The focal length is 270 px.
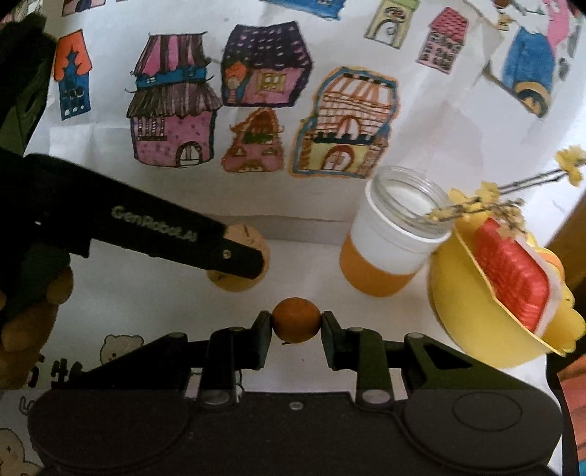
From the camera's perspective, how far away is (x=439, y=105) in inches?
7.70

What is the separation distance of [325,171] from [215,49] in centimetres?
13.8

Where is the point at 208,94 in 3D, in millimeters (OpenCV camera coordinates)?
(-62, -113, 166)

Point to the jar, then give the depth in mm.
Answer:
(394,234), 205 mm

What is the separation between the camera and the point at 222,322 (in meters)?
0.212

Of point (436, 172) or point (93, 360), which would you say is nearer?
point (93, 360)

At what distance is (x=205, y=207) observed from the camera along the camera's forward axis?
238 millimetres

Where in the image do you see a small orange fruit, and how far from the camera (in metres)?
(296,320), 0.136 metres

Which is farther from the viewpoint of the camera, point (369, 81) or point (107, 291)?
point (107, 291)

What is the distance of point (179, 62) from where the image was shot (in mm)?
143

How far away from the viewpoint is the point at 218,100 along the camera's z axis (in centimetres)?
17.0

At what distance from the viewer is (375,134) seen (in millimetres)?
213

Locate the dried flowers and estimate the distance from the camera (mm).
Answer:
(487, 205), 171 mm

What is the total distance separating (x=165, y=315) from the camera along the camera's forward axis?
202 mm

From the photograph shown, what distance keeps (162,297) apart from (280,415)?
19.5cm

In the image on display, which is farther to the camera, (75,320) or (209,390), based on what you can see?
(75,320)

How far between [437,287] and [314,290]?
0.424ft

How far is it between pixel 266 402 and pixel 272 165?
0.196 m

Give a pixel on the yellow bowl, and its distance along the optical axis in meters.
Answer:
[473, 330], 0.206 meters

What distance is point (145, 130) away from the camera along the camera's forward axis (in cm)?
18.1

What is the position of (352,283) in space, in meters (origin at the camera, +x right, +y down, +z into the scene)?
(0.057, 0.030, 0.267)
